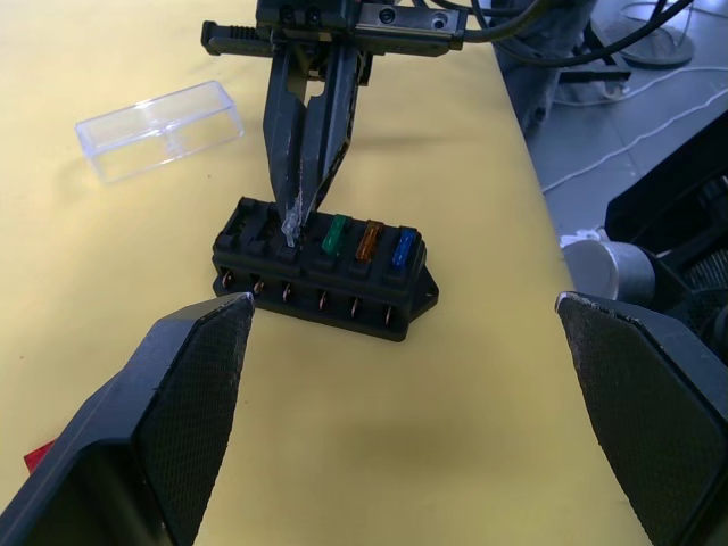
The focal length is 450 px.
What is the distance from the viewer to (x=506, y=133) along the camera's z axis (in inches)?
11.29

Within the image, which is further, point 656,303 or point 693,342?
point 656,303

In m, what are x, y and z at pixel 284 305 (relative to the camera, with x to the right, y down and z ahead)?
(-0.034, 0.014, 0.195)

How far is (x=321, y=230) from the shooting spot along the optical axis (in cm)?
19.2

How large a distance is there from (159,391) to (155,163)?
242mm

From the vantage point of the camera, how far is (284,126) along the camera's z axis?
17.4cm

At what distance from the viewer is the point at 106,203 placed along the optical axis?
9.91 inches

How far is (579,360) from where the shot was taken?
9.4cm

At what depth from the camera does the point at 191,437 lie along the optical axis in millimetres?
70

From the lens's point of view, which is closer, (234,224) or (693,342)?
(693,342)

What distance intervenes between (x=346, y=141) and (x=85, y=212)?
16.5 cm

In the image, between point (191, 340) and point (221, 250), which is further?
point (221, 250)

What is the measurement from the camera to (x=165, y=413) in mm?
62

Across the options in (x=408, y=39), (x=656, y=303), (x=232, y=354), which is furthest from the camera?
(x=656, y=303)

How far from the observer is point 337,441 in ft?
0.55

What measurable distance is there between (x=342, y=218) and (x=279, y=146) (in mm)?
39

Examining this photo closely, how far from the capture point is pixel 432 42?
0.556 ft

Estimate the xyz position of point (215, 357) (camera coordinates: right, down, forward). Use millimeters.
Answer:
(-26, 15, 79)

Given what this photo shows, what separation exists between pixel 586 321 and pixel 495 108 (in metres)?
0.25

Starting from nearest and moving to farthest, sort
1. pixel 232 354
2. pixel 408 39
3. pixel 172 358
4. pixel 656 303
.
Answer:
pixel 172 358, pixel 232 354, pixel 408 39, pixel 656 303

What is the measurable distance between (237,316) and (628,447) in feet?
0.25

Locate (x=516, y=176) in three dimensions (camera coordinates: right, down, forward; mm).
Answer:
(91, -56, 262)

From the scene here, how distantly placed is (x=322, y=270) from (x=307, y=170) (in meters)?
0.04
